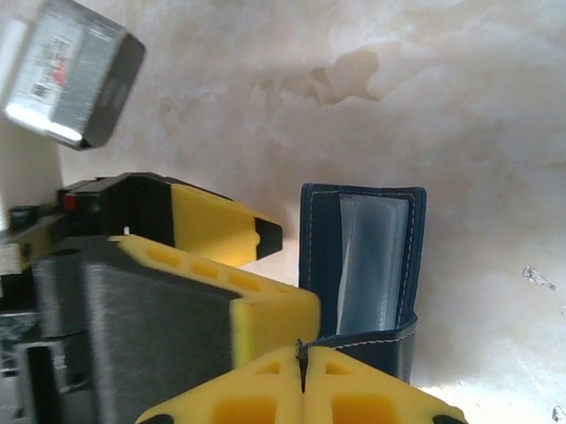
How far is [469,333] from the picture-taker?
174mm

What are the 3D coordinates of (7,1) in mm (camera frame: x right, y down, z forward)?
(-313, -240, 482)

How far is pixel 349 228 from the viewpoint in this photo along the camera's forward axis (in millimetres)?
185

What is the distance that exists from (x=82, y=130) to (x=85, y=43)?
27 millimetres

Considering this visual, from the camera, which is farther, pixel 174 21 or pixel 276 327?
pixel 174 21

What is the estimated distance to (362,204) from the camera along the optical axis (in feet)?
0.61

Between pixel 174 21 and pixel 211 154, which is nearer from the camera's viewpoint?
pixel 211 154

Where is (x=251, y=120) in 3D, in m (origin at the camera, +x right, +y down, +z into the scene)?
(-0.019, -0.056, 0.253)

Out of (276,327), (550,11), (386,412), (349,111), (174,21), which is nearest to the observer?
(386,412)

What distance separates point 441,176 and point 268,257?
0.11m

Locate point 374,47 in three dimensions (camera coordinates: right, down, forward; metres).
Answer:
(0.045, -0.081, 0.202)

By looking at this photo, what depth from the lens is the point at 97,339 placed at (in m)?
0.10

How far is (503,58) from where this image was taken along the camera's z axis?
16.6 cm

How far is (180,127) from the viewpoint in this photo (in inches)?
11.57

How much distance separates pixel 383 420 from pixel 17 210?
0.13 m

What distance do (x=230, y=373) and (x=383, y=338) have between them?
0.07 m

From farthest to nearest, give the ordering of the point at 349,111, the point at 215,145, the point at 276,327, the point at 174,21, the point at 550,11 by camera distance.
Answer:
the point at 174,21
the point at 215,145
the point at 349,111
the point at 550,11
the point at 276,327

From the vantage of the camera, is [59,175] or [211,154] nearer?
[59,175]

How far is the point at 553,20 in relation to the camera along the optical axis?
0.15 m

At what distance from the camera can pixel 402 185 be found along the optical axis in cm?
19.3

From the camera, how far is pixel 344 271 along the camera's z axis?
7.33 inches

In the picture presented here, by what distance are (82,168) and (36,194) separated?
0.802 ft
